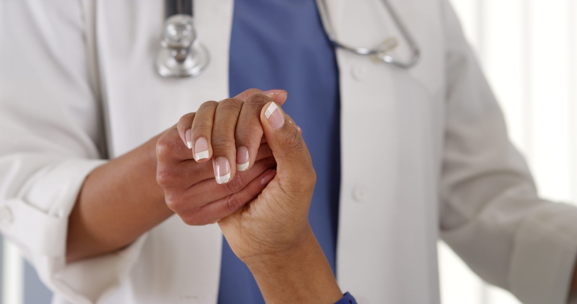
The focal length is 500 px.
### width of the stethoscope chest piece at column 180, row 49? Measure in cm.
5 centimeters

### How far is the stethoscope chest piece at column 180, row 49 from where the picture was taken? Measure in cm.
53 centimeters

